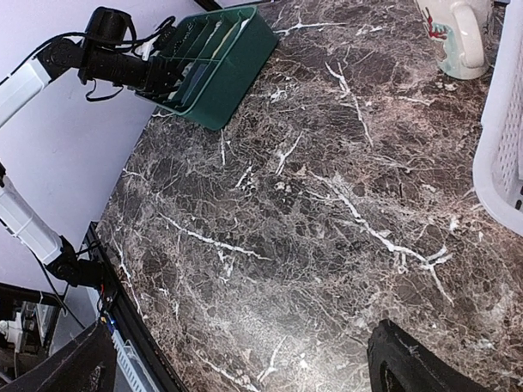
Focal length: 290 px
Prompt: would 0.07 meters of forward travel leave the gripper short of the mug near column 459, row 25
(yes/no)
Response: yes

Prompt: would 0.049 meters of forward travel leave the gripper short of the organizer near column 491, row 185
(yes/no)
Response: yes

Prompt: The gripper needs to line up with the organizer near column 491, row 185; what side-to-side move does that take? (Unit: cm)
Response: Around 16.5 centimeters right.

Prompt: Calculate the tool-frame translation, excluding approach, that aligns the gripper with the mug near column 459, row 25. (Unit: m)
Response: It's 0.180 meters right and 0.151 meters up.

